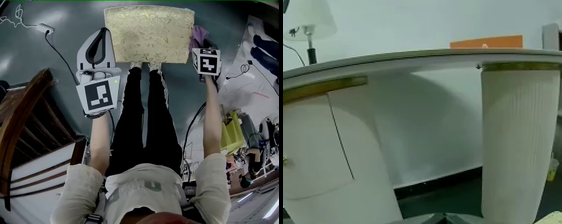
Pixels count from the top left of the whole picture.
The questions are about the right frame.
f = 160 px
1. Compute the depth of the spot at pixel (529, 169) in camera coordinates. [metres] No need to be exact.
~0.47m
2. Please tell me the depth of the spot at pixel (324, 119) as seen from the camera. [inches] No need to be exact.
~14in
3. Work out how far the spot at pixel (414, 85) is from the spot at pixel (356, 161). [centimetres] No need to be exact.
~54cm
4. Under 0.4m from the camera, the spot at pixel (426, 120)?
no
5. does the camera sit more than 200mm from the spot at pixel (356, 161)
yes
